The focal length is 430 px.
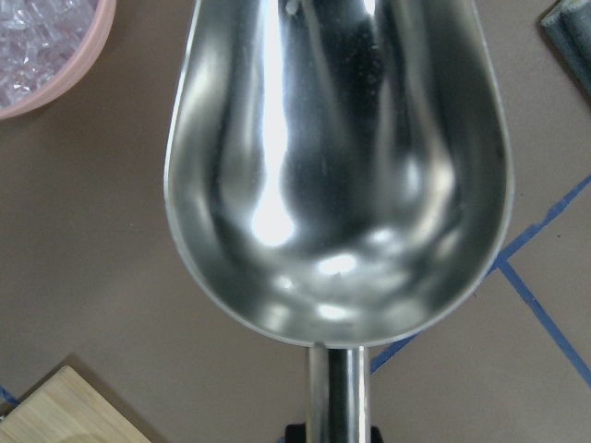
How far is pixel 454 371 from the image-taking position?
0.397 m

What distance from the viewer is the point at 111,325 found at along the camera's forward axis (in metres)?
0.355

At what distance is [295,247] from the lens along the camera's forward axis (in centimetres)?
14.7

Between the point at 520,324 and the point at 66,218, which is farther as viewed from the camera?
the point at 520,324

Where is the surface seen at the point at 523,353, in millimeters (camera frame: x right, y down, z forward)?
(214, 127, 403)

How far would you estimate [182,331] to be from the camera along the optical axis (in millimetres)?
362

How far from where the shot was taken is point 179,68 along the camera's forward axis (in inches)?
13.25

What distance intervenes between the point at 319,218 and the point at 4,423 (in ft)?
1.136

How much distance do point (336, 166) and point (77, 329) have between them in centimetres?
30.2

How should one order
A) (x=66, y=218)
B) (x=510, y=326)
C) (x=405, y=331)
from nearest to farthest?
(x=405, y=331)
(x=66, y=218)
(x=510, y=326)

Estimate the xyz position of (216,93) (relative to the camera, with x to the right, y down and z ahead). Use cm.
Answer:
(-2.9, -4.6, 15.4)

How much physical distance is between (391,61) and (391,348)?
296 mm

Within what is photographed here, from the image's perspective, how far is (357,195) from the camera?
14.9cm

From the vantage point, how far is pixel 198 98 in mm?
155

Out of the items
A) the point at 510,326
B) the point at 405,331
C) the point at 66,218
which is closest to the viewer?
the point at 405,331

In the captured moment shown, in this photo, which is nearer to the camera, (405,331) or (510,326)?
(405,331)

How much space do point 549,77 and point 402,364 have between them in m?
0.287

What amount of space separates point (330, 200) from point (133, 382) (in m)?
0.299

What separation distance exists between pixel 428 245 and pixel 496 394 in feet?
1.097

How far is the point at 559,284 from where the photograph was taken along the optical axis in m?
0.398

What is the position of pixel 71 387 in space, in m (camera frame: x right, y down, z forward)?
(-0.180, 0.134, 0.340)

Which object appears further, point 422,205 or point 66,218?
point 66,218

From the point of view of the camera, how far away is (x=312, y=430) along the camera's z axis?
0.404 feet
